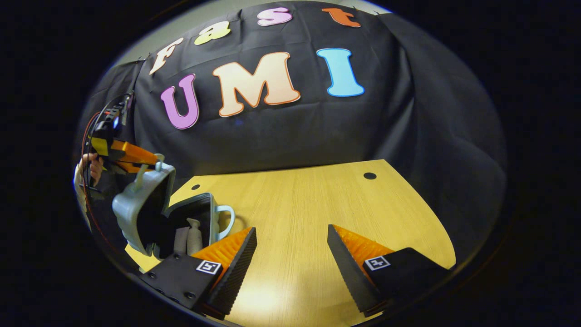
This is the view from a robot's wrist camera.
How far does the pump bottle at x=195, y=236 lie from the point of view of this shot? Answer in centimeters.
About 31.8 centimeters

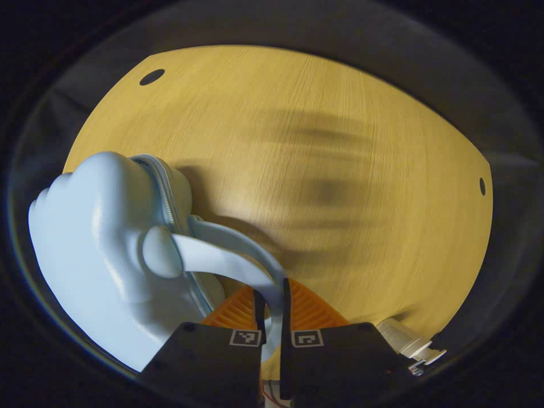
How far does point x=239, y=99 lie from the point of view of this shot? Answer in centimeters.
About 21.8 centimeters

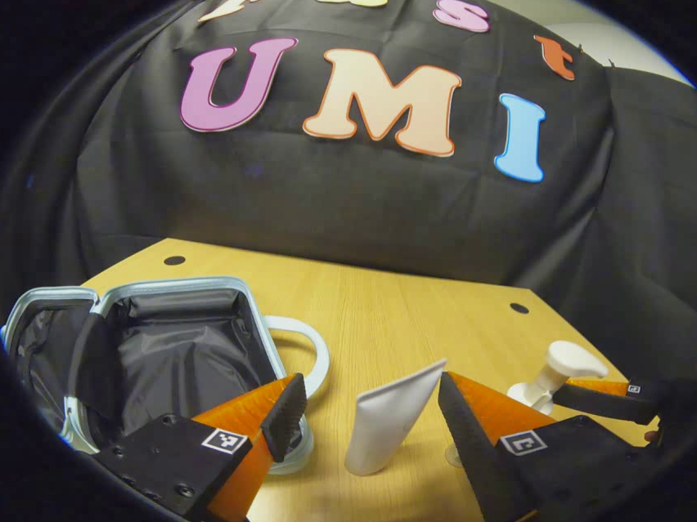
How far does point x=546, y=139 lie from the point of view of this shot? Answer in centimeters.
About 49.4 centimeters

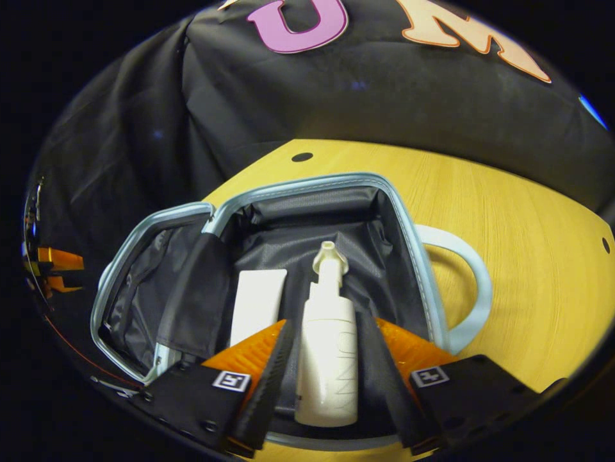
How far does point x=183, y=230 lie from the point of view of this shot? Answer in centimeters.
About 29.8 centimeters

